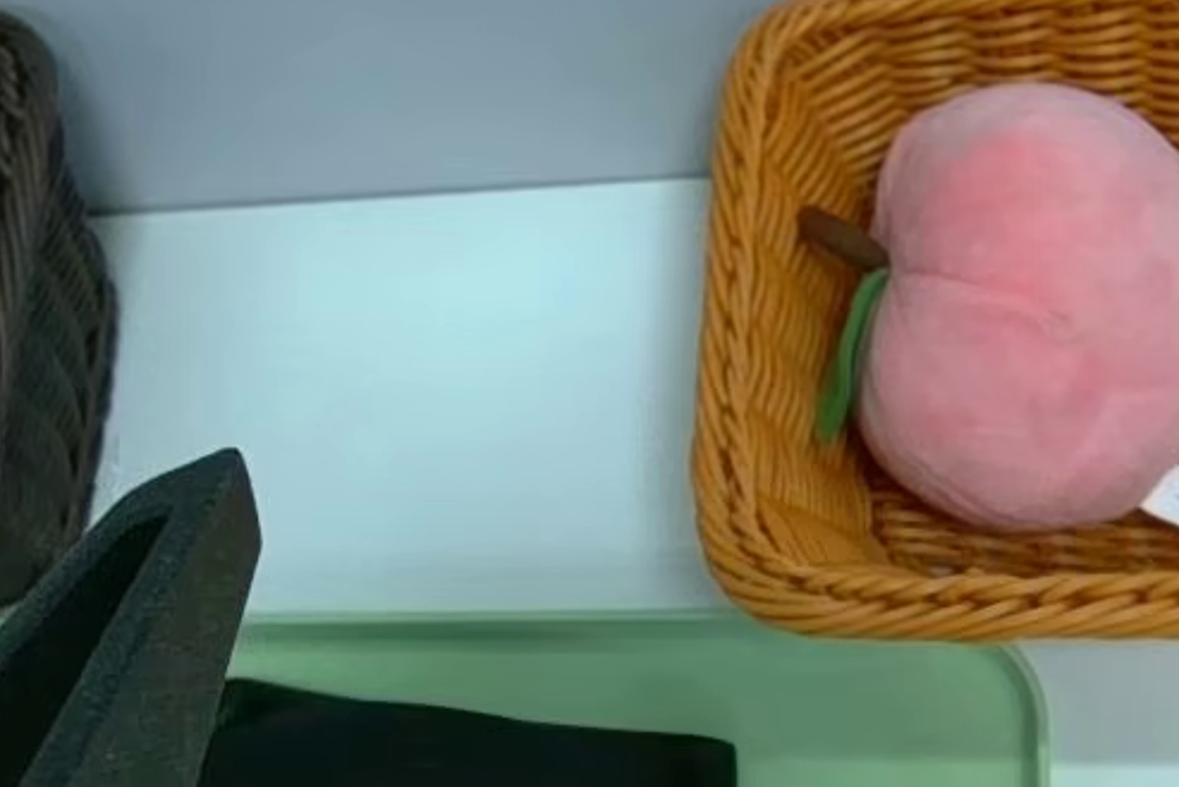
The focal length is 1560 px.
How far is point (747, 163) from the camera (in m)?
0.43
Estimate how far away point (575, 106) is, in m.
0.51
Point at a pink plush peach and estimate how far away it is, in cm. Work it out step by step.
Pixel: (1060, 352)
Edge pixels: (1042, 528), (1080, 89)
Apparent size = √((1080 - 1042)² + (528 - 89)²) = 441 px
Physical size ≈ 11.7 cm
Depth = focal length × physical size / apparent size = 1560 × 11.7 / 441 = 41.4 cm
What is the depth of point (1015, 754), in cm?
43.8
